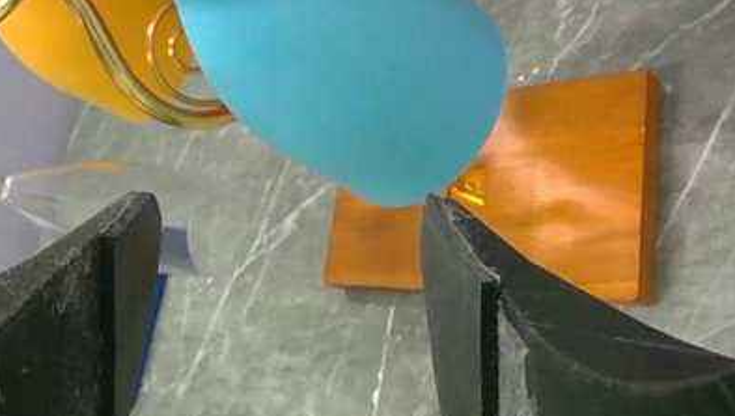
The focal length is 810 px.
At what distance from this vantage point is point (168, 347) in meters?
0.657

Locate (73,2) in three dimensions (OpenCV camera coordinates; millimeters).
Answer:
(-113, -78, 297)

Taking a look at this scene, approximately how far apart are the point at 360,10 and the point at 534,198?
237mm

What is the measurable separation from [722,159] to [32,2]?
0.351 m

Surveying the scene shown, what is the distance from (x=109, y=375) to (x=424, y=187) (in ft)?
0.579

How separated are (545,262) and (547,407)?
14.78 inches

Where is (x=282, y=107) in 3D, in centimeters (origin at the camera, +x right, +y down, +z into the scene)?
(-2.7, -3.1, 24.8)

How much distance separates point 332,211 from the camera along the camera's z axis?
57.7 centimetres

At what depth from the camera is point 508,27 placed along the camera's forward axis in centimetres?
51.6

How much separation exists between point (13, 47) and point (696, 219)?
1.162ft

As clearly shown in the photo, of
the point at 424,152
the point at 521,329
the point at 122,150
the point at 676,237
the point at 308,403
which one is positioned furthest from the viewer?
the point at 122,150

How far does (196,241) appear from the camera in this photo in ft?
2.209

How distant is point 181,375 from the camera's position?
640 mm

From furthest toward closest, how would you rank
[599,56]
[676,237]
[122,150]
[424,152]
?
[122,150] > [599,56] > [676,237] > [424,152]

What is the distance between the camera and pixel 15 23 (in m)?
0.390

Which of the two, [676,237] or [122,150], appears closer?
[676,237]

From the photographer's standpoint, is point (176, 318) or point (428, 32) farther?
point (176, 318)

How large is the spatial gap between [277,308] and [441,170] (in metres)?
0.337

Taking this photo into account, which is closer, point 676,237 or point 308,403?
point 676,237

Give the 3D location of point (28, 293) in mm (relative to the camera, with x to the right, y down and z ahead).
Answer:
(-39, 10, 93)

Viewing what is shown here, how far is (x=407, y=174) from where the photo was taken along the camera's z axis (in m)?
0.274

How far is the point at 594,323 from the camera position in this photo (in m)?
0.086

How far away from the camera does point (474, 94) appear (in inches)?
10.53
